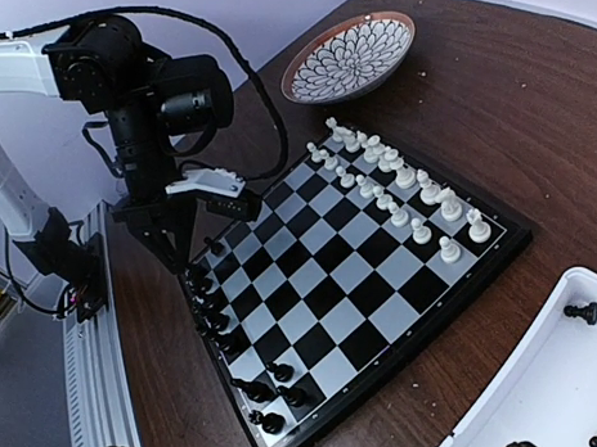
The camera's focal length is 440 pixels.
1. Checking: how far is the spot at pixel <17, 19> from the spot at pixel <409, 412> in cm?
82.6 cm.
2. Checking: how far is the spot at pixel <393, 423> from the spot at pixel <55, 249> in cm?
55.2 cm.
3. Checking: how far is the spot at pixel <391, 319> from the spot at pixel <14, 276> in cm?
85.6 cm.
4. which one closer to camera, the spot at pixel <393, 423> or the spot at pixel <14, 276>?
The spot at pixel <393, 423>.
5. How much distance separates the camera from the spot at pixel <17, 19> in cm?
60.5 cm.
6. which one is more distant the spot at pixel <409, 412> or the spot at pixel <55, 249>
The spot at pixel <55, 249>.
